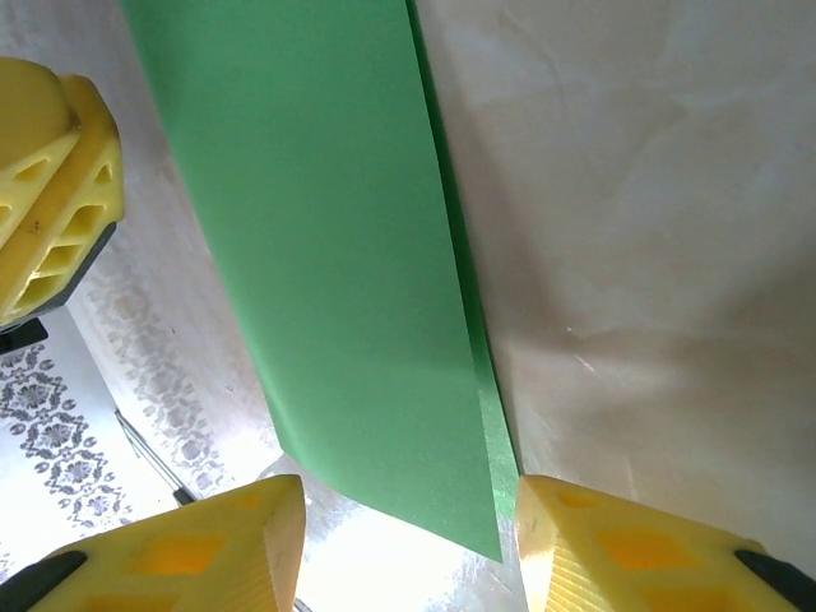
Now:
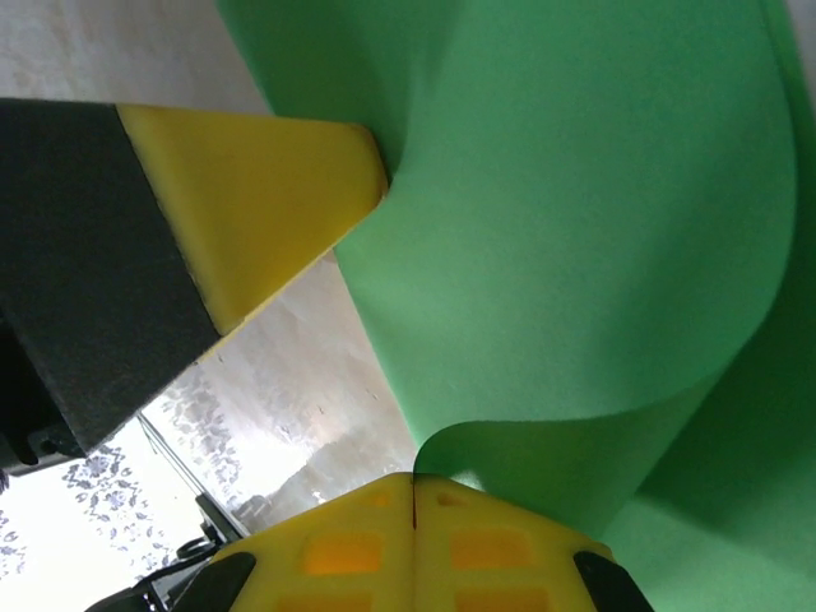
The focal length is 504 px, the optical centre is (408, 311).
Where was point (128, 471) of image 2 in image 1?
[111, 476]
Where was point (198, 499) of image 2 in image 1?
[175, 494]
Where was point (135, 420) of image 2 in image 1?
[116, 423]
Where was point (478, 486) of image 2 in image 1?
moved
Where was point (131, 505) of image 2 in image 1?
[115, 511]
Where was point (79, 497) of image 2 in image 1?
[61, 501]
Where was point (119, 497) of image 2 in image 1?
[102, 503]
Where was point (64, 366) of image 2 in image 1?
out of view
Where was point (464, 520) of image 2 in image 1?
on the gripper
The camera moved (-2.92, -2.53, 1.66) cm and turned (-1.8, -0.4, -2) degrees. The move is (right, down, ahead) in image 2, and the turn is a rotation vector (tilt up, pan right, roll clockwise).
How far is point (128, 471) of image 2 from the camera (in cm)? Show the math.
Match in image 1: (111, 476)
Lens distortion: small
With the camera's turn undone = (111, 476) rotated by (1.8, 0.4, 2) degrees = (113, 448)
Disparity in y = 448 − 471 = -23 px
Pixels from centre = 448 − 311 = 137 px
Depth = (focal length × move down − pixels from centre × move ahead) ÷ disparity = (504 × (-2.53) − 137 × 1.66) ÷ (-23) = (-1275.12 − 227.42) ÷ (-23) = -1502.54 ÷ (-23) = 65.3 cm
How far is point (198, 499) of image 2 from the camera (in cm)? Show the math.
Match in image 1: (175, 494)
Lens distortion: small
With the camera's turn undone = (175, 494) rotated by (1.8, 0.4, 2) degrees = (176, 468)
Disparity in y = 468 − 499 = -31 px
Pixels from centre = 468 − 311 = 157 px
Depth = (focal length × move down − pixels from centre × move ahead) ÷ disparity = (504 × (-2.53) − 157 × 1.66) ÷ (-31) = (-1275.12 − 260.62) ÷ (-31) = -1535.74 ÷ (-31) = 49.5 cm
